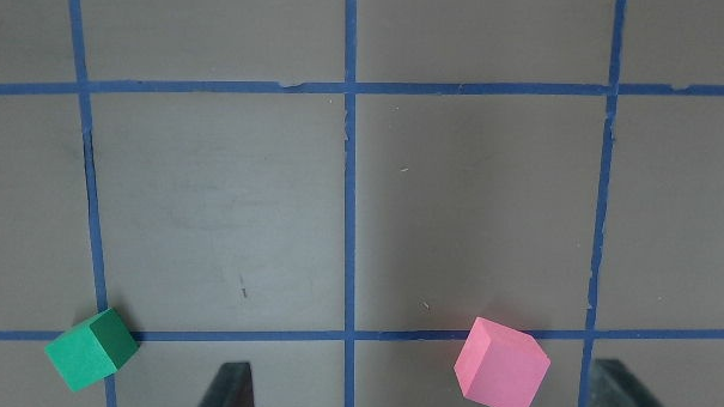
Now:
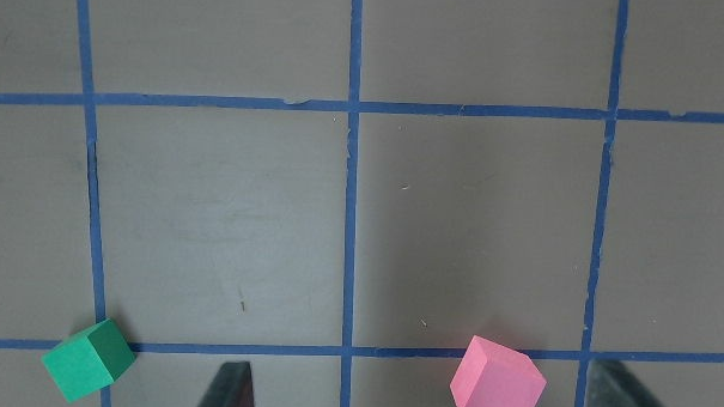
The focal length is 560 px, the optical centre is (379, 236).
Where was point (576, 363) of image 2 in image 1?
[580, 342]
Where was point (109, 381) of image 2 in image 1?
[113, 370]
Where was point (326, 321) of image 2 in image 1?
[328, 306]
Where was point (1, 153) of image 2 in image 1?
out of view
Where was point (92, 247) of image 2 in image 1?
[92, 236]
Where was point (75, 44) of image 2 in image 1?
[67, 32]
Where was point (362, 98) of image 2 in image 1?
[358, 79]
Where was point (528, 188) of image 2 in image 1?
[529, 167]
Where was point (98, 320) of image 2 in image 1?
[100, 309]
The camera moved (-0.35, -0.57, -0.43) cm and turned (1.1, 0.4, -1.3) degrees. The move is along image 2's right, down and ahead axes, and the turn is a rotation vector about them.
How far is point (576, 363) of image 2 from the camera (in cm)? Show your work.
Match in image 1: (580, 342)
Lens distortion: small
Without the rotation = (580, 342) rotated by (-1.1, -0.4, 1.3) degrees = (574, 357)
Parallax in y = 357 - 363 = -6 px, too small to triangulate
Depth by eye ≈ 56.1 cm
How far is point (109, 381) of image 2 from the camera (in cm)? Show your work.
Match in image 1: (113, 370)
Lens distortion: small
Without the rotation = (113, 370) rotated by (-1.1, -0.4, 1.3) degrees = (104, 376)
Parallax in x = 104 - 109 = -5 px, too small to triangulate
Depth by eye ≈ 49.9 cm
